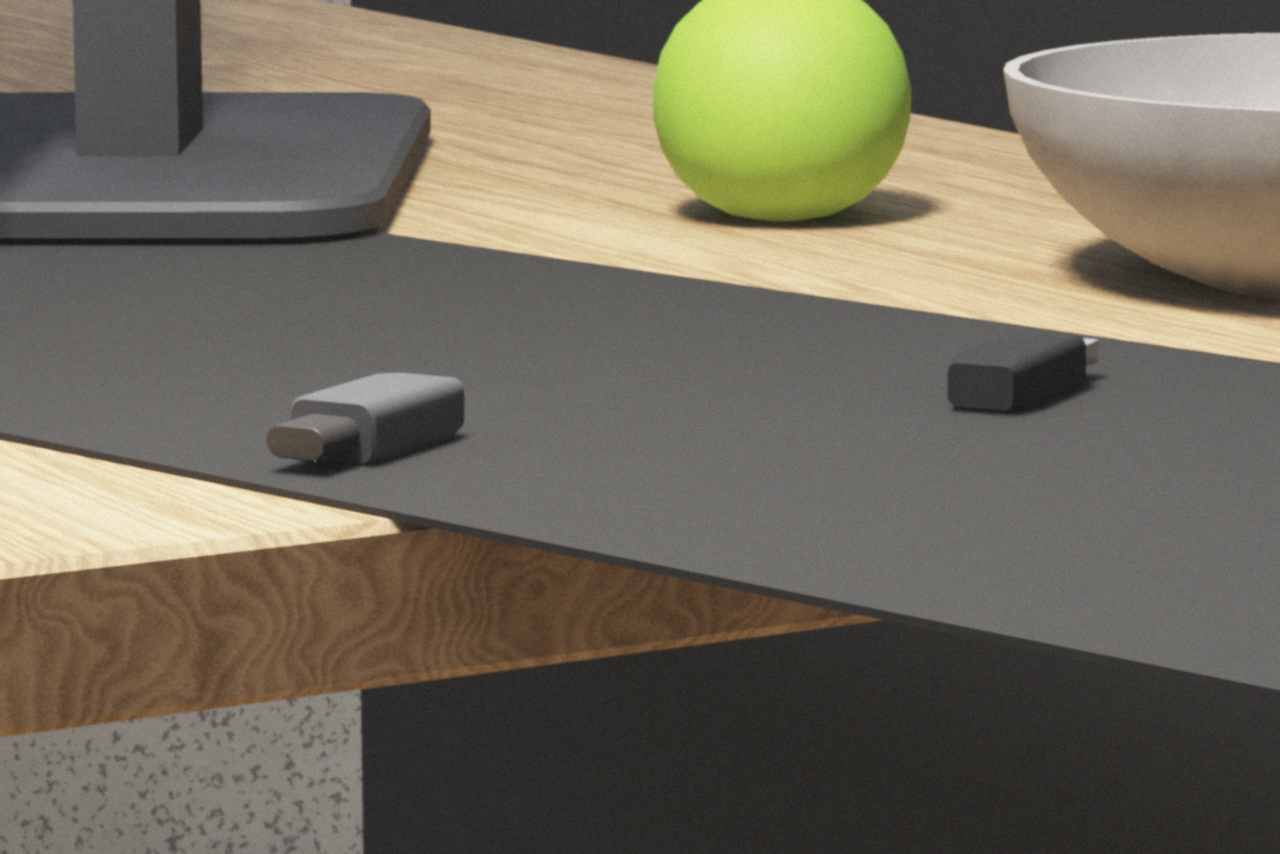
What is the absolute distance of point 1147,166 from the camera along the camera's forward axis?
3.316ft

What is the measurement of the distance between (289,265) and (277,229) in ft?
0.098

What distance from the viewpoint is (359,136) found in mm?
1232

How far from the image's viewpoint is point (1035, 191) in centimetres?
121.1

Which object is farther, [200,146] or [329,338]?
[200,146]

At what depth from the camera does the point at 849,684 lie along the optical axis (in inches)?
69.50

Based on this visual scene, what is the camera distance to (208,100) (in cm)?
130.9

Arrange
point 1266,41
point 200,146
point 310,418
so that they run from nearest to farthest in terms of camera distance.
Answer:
point 310,418 → point 1266,41 → point 200,146

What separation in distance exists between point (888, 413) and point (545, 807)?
1.092 meters

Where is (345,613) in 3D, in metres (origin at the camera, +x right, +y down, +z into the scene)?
(-0.049, 0.031, 0.815)

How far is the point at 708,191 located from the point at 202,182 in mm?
119

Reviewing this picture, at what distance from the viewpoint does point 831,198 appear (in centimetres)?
114.6

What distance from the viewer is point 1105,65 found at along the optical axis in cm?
111.4

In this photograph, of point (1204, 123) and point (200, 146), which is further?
point (200, 146)

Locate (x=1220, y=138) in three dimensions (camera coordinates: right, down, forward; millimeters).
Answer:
(118, -59, 996)

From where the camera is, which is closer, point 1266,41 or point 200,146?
point 1266,41

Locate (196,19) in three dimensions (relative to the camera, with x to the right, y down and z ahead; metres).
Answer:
(-0.112, -0.103, 1.233)

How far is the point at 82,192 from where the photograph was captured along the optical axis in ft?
3.712

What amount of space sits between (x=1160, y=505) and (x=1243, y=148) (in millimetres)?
191

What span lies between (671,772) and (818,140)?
0.781 meters

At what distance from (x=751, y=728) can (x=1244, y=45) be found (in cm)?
73.4

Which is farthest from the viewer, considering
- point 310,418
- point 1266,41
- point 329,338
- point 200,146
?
point 200,146

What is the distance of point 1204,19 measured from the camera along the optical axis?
60.58 inches
